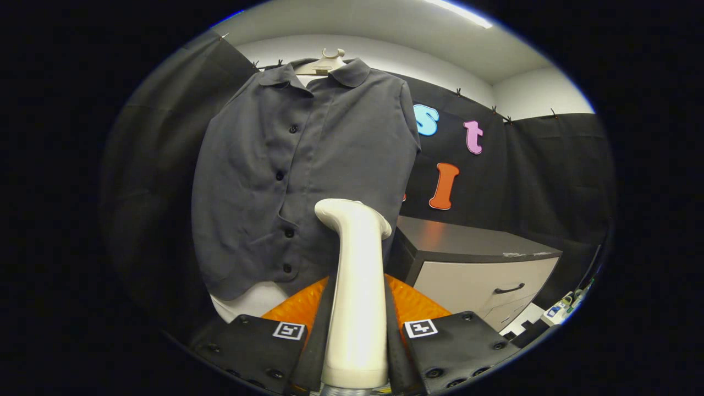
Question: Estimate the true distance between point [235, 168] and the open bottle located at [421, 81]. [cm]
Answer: not found

Question: Do you see a dark grey buttoned shirt anywhere?
Answer: yep

Question: Range to the white garment steamer (cm)?
Answer: 10.2

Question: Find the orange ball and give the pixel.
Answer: orange ball not found

